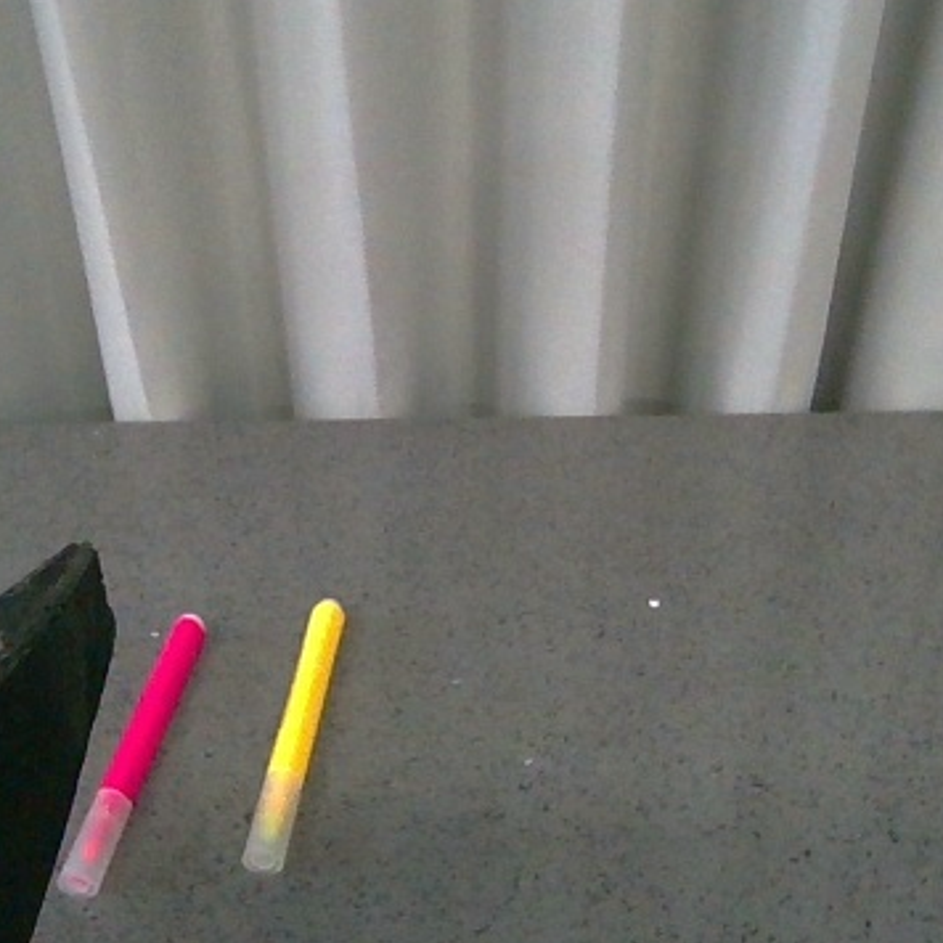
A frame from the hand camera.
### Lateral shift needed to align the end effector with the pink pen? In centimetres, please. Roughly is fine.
left 13 cm

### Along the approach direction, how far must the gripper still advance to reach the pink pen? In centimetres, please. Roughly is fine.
roughly 19 cm

